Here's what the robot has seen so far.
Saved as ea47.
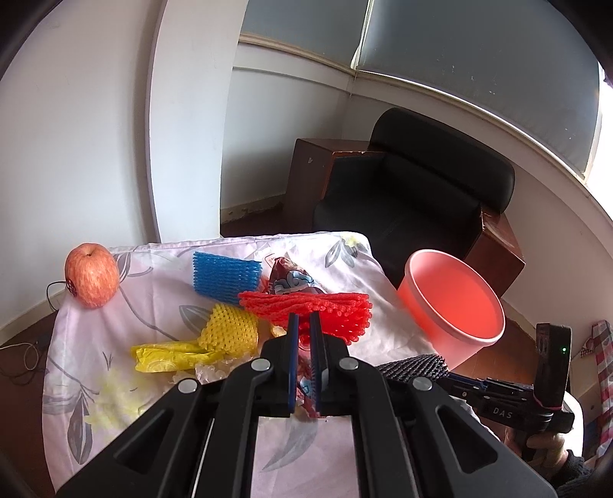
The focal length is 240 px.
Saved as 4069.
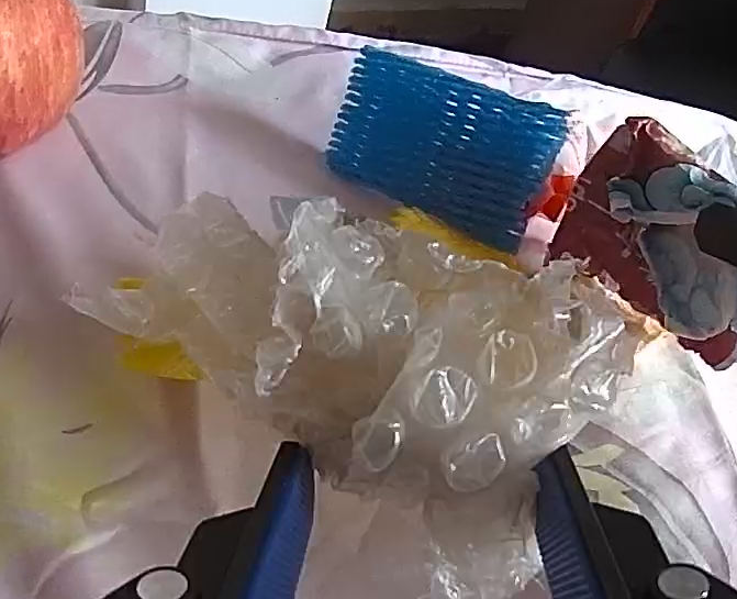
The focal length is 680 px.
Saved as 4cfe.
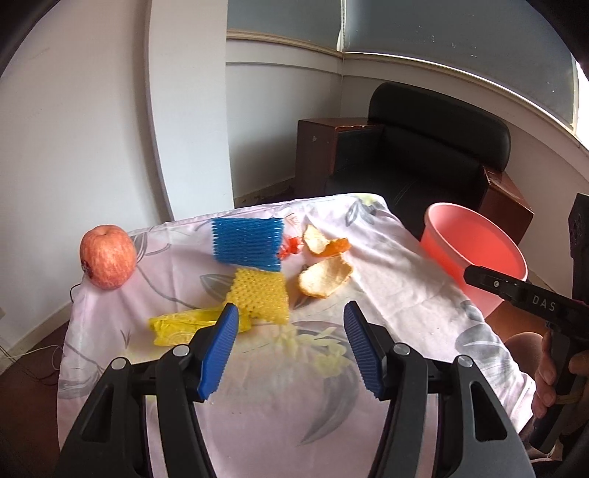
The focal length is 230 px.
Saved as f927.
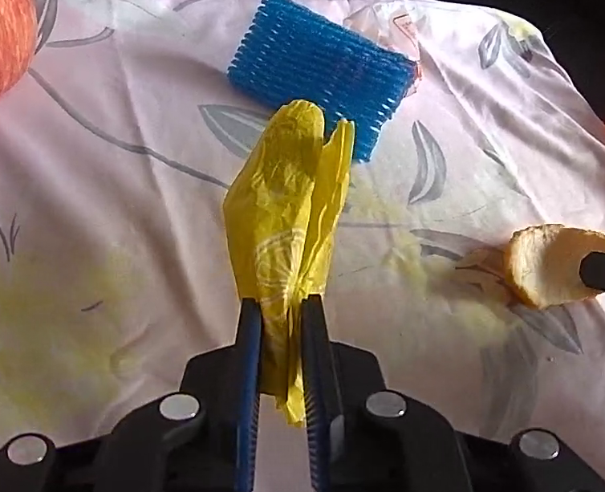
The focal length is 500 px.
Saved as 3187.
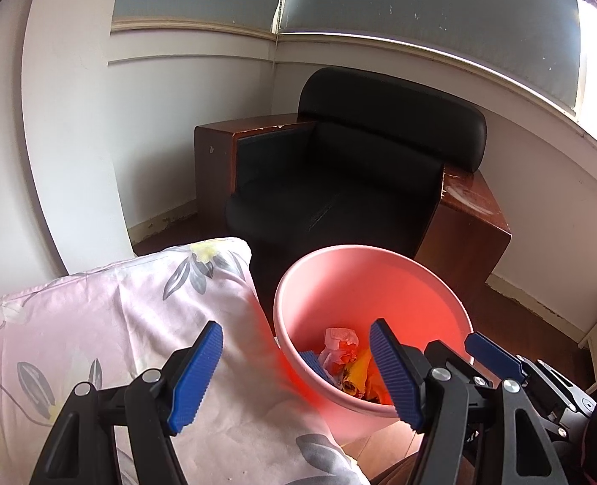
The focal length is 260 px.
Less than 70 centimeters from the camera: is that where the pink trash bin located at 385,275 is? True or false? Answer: true
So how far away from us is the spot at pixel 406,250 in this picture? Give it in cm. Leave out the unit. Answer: 63.7
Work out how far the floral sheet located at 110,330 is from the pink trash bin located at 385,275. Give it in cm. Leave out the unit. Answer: 34.7
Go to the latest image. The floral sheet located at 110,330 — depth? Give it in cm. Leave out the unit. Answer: 21.4
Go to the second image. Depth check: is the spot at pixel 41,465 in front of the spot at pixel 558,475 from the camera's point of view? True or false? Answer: false
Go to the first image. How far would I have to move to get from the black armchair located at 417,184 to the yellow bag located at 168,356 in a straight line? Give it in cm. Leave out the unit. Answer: 113.7
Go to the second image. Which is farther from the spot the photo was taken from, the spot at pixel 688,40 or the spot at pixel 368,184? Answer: spot at pixel 688,40
